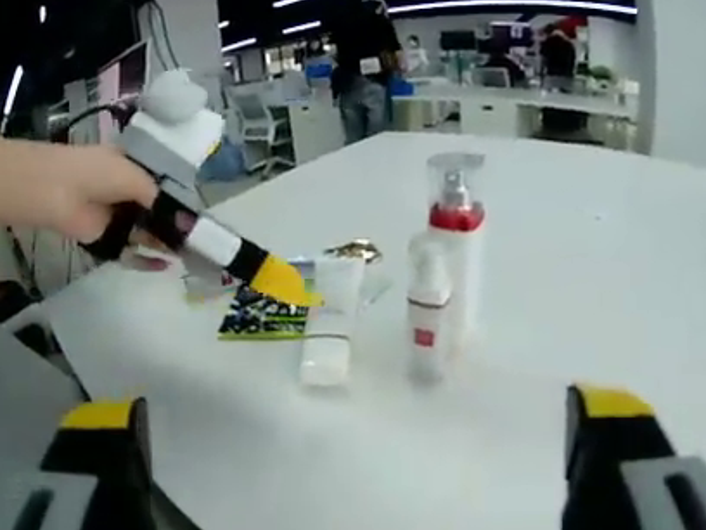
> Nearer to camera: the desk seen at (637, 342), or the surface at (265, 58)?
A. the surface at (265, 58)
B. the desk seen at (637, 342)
B. the desk seen at (637, 342)
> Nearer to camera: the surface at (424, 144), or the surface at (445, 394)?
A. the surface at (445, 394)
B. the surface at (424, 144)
A. the surface at (445, 394)
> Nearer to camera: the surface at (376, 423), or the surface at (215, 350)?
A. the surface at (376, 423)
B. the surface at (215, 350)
A. the surface at (376, 423)
